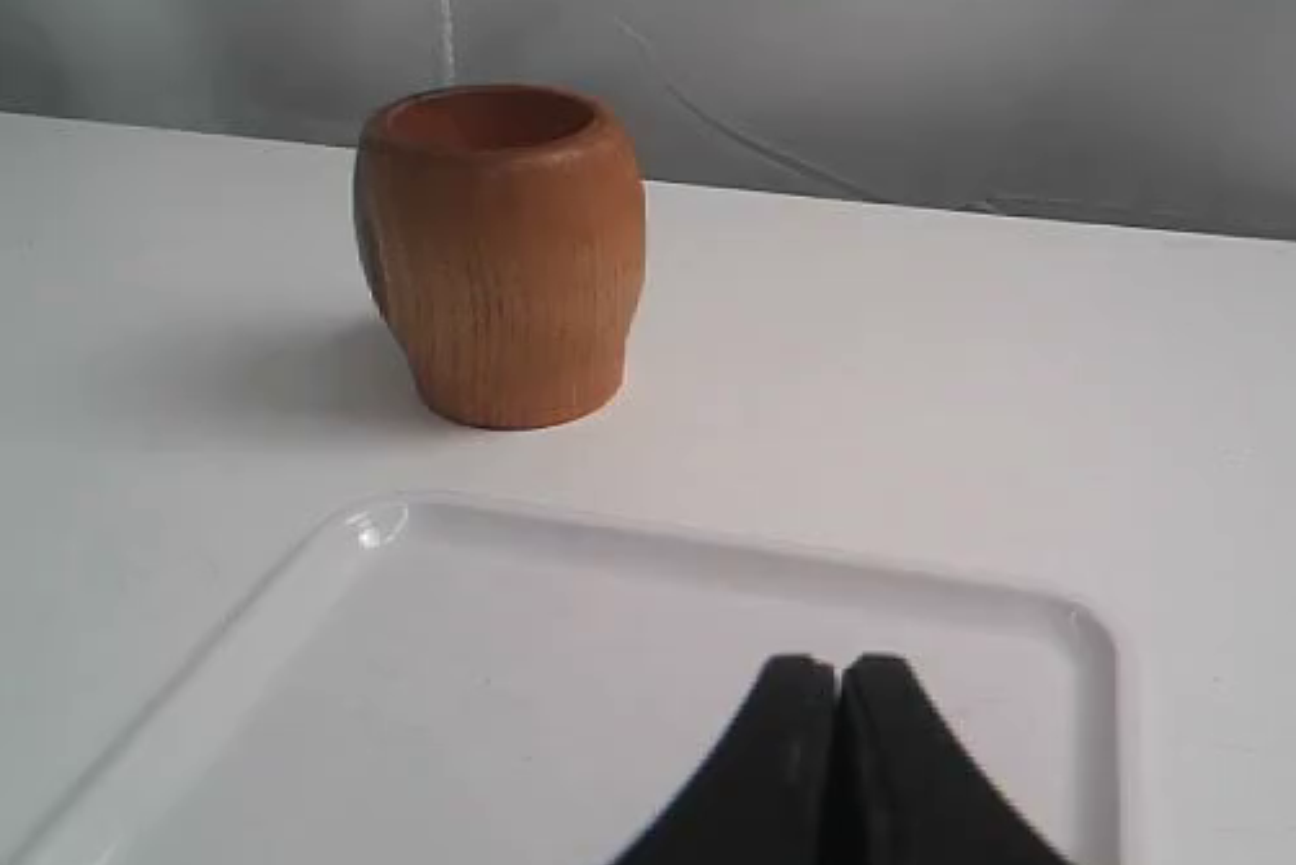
- In the real world, how wide is the mortar at (499, 259)? Give it in m.
- My estimate is 0.102 meters.
- Compare the depth of the mortar at (499, 259) and the tray at (282, 716); which is closer to the camera?
- Looks like the tray.
